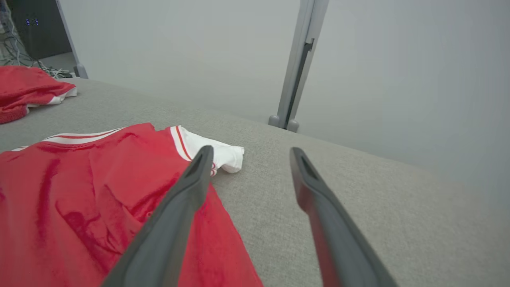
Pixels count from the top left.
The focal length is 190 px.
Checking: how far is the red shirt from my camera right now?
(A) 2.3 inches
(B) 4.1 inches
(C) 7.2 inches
(C) 7.2 inches
